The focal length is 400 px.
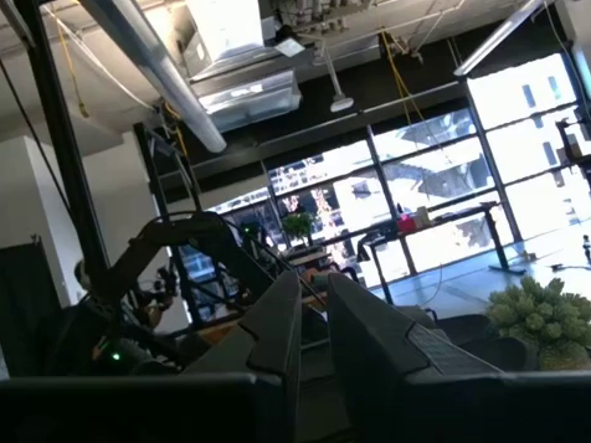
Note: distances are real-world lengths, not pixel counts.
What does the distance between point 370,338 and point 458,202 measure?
4.30 m

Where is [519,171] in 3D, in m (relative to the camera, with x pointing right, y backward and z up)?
(2.213, -4.026, 0.491)

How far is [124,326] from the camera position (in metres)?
0.61

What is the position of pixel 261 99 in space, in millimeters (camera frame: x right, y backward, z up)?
(-315, -3691, 1116)

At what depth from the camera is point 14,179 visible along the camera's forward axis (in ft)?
10.62

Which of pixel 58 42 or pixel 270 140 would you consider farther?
pixel 270 140

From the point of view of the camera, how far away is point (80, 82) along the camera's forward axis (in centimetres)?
293.9

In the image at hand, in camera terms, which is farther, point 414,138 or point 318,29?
point 414,138

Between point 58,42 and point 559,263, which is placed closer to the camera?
point 58,42

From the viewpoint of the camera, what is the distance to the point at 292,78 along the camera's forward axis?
351.9 centimetres

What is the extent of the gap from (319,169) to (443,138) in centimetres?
128.6

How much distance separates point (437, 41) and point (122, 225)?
355.6cm

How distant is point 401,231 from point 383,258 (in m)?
0.32

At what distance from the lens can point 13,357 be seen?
2.15 meters

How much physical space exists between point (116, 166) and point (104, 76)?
36.81 inches

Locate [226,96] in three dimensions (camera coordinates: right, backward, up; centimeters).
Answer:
(-59.5, -345.3, 107.9)

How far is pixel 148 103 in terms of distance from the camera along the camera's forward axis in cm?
356.2

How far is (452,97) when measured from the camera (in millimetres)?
4069

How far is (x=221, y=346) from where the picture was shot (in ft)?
0.21

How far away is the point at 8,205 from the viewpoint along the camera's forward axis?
322.2cm

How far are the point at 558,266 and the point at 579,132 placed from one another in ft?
3.79
